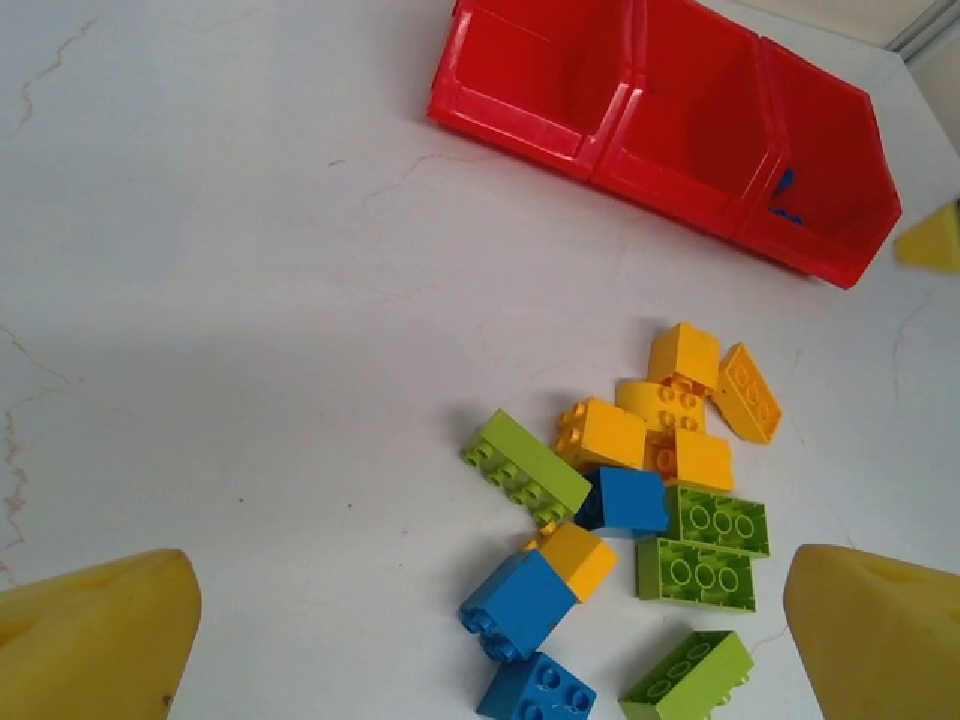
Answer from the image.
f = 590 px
Q1. Turn the photo upside down with a half-turn. Is the lime green lego at pixel (684,573) then to the right or left of the blue brick at pixel (518,606)?
A1. left

Q2. Putting the lime green lego at pixel (684,573) and the blue brick at pixel (518,606) in a lunchbox without changing their sideways order in the image, on which side does the blue brick at pixel (518,606) end up: left or right?
A2. left

